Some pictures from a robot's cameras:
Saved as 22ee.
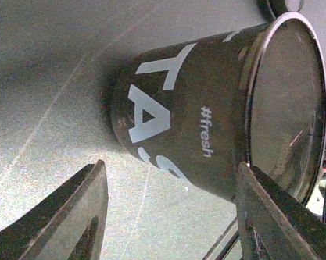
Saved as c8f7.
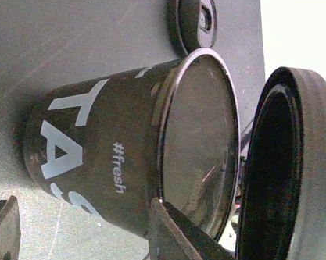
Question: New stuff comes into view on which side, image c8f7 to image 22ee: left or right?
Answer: left

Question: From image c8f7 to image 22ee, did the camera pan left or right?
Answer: left

